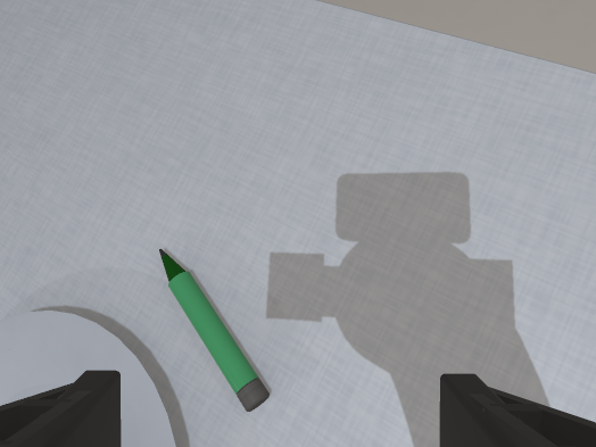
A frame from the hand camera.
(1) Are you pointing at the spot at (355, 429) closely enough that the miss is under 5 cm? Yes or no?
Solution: No
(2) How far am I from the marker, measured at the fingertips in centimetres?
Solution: Roughly 24.6 cm
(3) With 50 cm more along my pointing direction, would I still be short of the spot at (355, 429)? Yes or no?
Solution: No
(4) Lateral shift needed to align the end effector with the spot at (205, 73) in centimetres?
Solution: Left: 6.3 cm
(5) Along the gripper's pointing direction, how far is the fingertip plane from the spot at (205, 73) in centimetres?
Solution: Roughly 32.6 cm
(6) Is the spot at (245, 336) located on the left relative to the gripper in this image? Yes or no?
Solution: Yes
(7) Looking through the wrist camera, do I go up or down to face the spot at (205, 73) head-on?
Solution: Up
